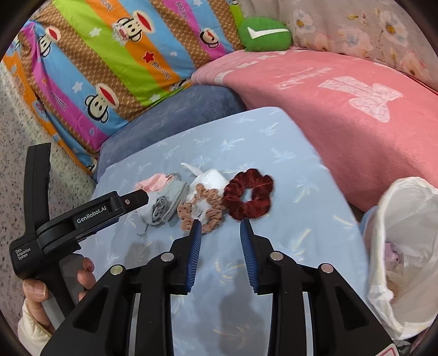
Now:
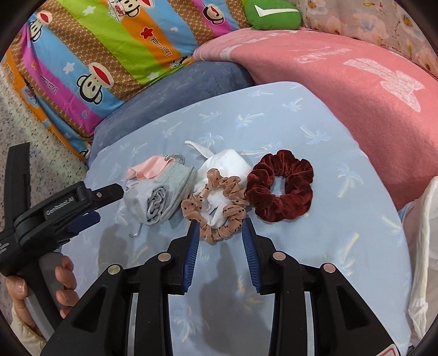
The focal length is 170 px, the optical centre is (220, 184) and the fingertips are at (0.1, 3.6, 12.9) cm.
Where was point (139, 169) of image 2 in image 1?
[145, 184]
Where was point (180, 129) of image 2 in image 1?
[178, 151]
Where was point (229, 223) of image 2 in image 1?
[210, 221]
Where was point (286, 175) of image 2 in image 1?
[252, 187]
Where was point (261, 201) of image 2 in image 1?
[231, 206]
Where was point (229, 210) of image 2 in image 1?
[210, 212]
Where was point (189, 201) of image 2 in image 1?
[183, 206]
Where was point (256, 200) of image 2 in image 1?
[228, 205]
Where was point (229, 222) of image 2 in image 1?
[210, 220]
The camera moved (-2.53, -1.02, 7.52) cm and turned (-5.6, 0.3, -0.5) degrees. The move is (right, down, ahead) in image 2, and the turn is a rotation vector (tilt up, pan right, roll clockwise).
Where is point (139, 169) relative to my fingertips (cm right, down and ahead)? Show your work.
In image 1: (145, 184)
Lens distortion: small
Without the rotation = (145, 184) rotated by (5.6, -0.3, 0.5) degrees = (144, 167)
Parallax in x = 144 - 139 = 5 px, too small to triangulate
Depth by eye ≈ 29.1 cm
Right of the camera ≈ -15.1 cm
Down from the camera ≈ -2.7 cm
Offset = (right, down, depth) - fingertips = (-15.1, -2.7, 29.1) - (0.1, 3.6, 12.9) = (-15.2, -6.3, 16.2) cm
If I closed now, would that point be between the fingertips? no
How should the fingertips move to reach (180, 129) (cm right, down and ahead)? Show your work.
In image 1: (178, 151)
Lens distortion: small
Without the rotation = (178, 151) rotated by (5.6, -0.3, 0.5) degrees = (176, 133)
Parallax in x = 176 - 180 = -4 px, too small to triangulate
Depth by eye ≈ 32.9 cm
Right of the camera ≈ -8.2 cm
Down from the camera ≈ -11.3 cm
Offset = (right, down, depth) - fingertips = (-8.2, -11.3, 32.9) - (0.1, 3.6, 12.9) = (-8.3, -14.9, 20.0) cm
If I closed now, would that point be between the fingertips? no
